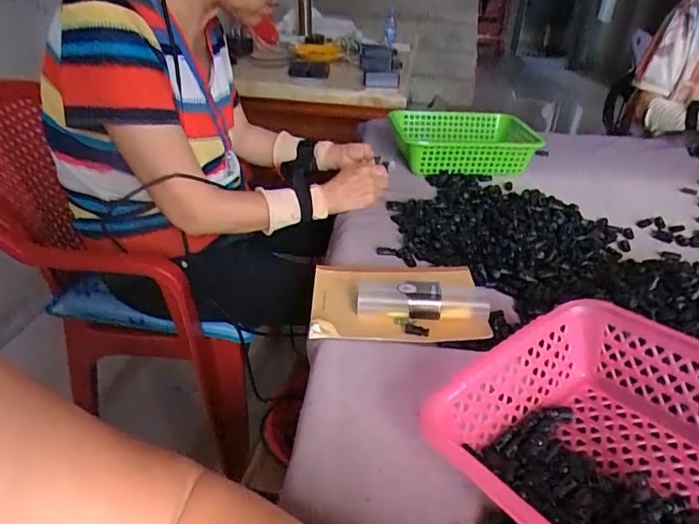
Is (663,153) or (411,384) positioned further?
(663,153)

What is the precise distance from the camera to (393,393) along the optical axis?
45.4 centimetres

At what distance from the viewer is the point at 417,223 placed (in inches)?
30.03

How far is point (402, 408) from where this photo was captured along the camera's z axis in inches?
17.35

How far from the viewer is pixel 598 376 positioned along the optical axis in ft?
1.44

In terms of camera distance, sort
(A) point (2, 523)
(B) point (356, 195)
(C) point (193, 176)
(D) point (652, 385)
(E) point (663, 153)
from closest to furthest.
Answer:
(A) point (2, 523) → (D) point (652, 385) → (C) point (193, 176) → (B) point (356, 195) → (E) point (663, 153)

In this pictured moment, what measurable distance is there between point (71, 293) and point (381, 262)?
521 mm

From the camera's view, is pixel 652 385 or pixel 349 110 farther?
pixel 349 110

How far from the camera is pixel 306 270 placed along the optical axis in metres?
0.82

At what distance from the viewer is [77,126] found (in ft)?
2.29

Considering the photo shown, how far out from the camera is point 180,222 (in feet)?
2.38

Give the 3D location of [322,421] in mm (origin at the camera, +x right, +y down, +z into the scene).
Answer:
(-24, 144, 441)

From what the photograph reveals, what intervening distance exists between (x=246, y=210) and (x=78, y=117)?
244 millimetres

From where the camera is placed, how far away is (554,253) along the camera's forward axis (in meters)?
0.66

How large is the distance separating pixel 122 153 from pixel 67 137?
0.10 metres

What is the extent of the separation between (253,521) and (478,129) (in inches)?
38.34

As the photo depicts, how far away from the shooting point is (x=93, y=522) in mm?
264

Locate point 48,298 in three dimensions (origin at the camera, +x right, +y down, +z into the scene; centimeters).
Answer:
(-47.9, 5.8, 81.9)

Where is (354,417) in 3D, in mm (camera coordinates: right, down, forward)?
(6, 141, 440)

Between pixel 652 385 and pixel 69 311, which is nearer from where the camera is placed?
pixel 652 385

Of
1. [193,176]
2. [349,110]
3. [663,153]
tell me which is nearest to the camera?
[193,176]

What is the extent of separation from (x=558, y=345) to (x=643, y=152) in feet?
2.90

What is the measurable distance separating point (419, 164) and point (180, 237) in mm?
456
